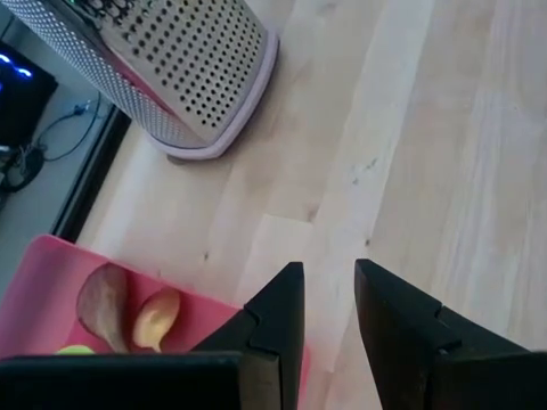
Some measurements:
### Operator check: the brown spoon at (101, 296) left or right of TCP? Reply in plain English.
Relative to my fingers, the brown spoon at (101, 296) is on my left.

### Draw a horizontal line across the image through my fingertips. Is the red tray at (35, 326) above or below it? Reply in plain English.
In the image, the red tray at (35, 326) is below the fingertips.

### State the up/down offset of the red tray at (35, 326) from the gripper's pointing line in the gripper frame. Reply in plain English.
The up/down offset of the red tray from the tool axis, in the gripper's frame, is 0.169 metres down.

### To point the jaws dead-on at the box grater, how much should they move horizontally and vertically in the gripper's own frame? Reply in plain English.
For a straight-on approach to the box grater, shift the end effector 0.096 metres to the left and 0.069 metres up.

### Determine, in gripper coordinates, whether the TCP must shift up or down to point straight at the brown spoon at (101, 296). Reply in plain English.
For pointing at the brown spoon at (101, 296), the required vertical shift in the tool frame is down.

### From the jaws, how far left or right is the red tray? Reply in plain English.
To line the gripper up with the red tray, it needs to move 0.255 metres to the left.

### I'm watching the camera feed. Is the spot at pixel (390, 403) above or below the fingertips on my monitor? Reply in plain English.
In the picture, the spot at pixel (390, 403) is below the fingertips.

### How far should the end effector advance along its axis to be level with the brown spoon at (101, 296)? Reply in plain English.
For the fingertips to be even with the brown spoon at (101, 296), the arm must advance 0.184 metres.

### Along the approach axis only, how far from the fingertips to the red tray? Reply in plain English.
Counting only the direction the gripper points, the red tray is ahead of the jaw tips by 0.192 metres.

